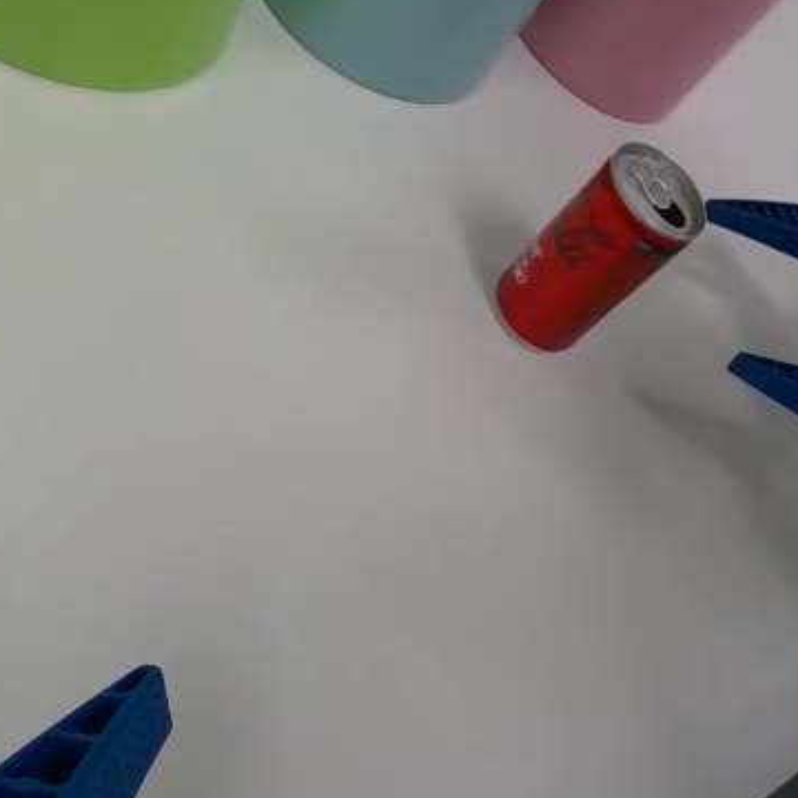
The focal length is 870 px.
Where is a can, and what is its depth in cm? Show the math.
Location: (595, 251)
Edges: (514, 336), (681, 169)
Size in the image = sqrt((681 - 514)^2 + (336 - 169)^2) = 236 px
Real size: about 11.2 cm
Depth = focal length * real size / size in the image = 870 * 11.2 / 236 = 41.3 cm
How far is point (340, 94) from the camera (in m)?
0.457
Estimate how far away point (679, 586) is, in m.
0.422
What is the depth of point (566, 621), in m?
0.379
